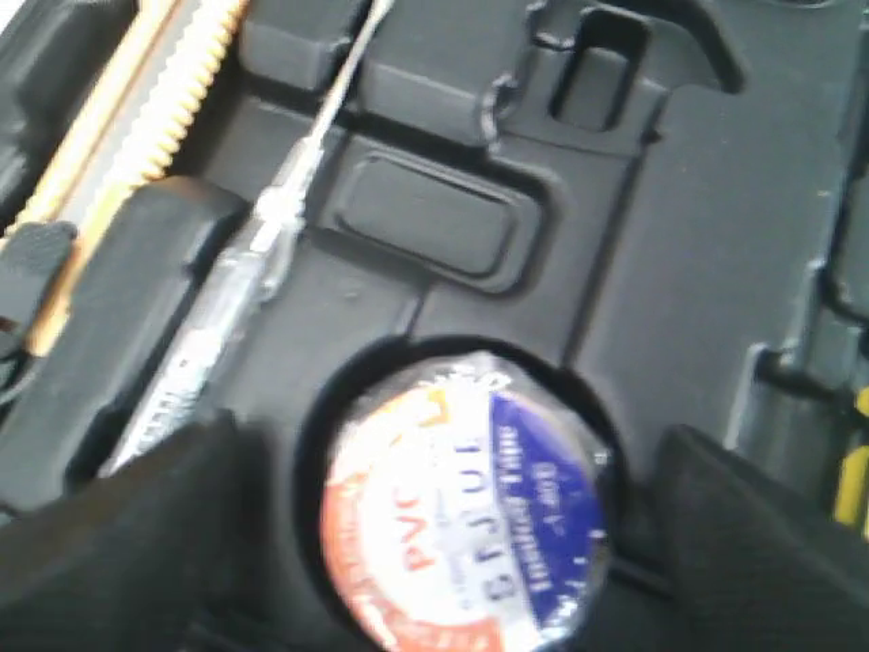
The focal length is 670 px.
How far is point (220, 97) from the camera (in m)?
0.16
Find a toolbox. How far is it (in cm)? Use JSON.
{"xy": [708, 204], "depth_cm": 14.3}
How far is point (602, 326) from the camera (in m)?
0.13
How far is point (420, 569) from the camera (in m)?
0.11
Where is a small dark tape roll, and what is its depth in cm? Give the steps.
Pixel: (467, 496)
Edge pixels: (321, 501), (602, 501)
Size in pixels = 602 - 321 = 281 px
Physical size ≈ 4.8 cm
Distance from the camera = focal length · physical size / size in pixels = 670 · 4.8 / 281 = 11.4 cm
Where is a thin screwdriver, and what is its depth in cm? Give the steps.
Pixel: (260, 258)
Edge pixels: (243, 229), (291, 258)
Size in pixels = √((291 - 243)² + (258 - 229)²) = 56 px
Physical size ≈ 1.2 cm
Distance from the camera = focal length · physical size / size in pixels = 670 · 1.2 / 56 = 14.4 cm
